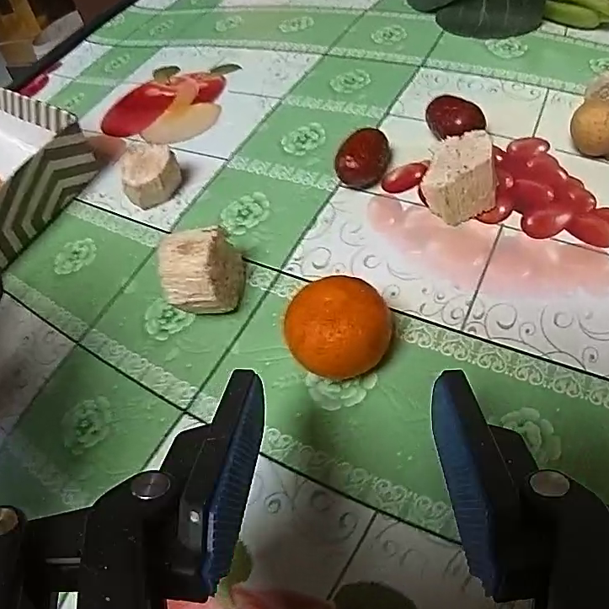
Does the brown fruit at (365, 156) come in wider than 1 cm?
(1) Yes (2) No
Answer: 1
I'm curious, is the orange at (337, 323) narrower than 6 cm?
(1) No (2) Yes
Answer: 2
Given the location of the brown fruit at (365, 156), what camera-frame translation (left/right, up/down, forward/back) would bring the orange at (337, 323) to it?
(1) right 1.1 cm; up 5.7 cm; forward 5.8 cm (2) right 1.1 cm; down 5.7 cm; forward 5.8 cm
Answer: 1
